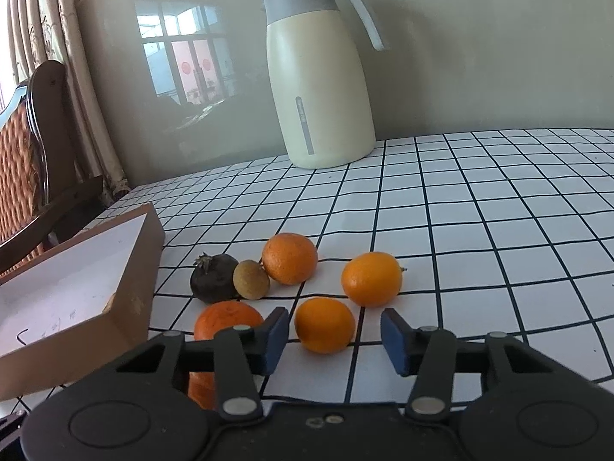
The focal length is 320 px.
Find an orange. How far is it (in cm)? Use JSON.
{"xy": [324, 324], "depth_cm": 15.8}
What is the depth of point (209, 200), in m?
0.43
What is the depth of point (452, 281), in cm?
19.8
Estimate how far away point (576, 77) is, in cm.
38.3
